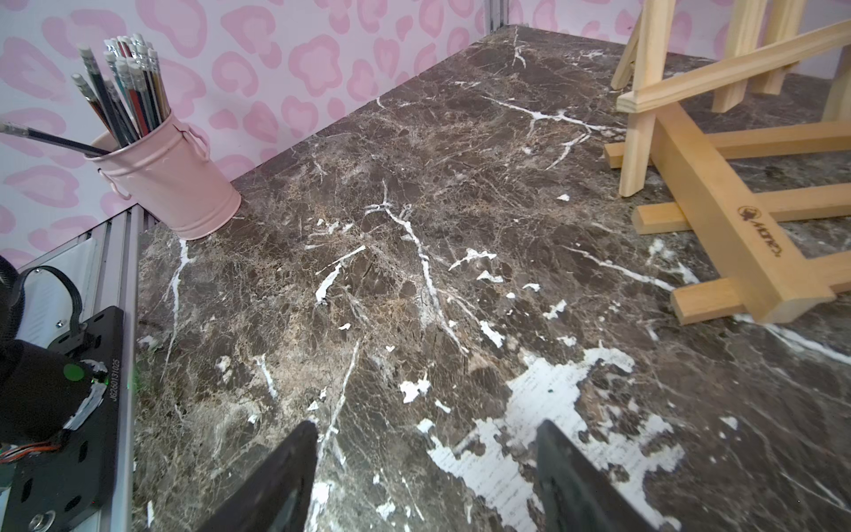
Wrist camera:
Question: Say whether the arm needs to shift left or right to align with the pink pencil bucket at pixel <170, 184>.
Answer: From what I can see, left.

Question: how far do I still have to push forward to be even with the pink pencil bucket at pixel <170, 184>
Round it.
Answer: Around 11 inches to go.

